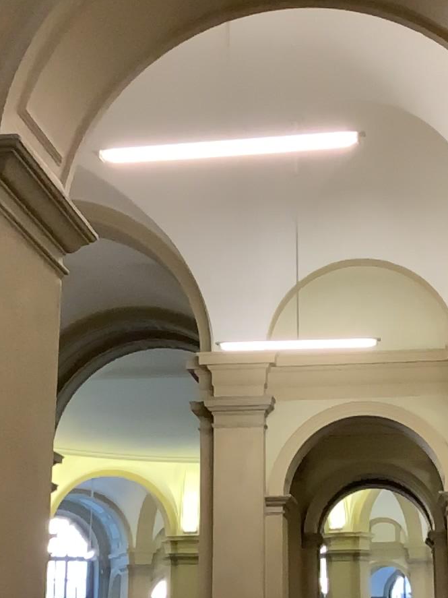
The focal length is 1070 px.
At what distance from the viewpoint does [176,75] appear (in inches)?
171

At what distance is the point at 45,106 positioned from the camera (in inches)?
148

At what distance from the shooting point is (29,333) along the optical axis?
363 centimetres

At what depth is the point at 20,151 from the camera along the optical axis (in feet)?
11.7

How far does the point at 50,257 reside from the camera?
373 cm

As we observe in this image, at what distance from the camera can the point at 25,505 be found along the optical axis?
11.5 ft
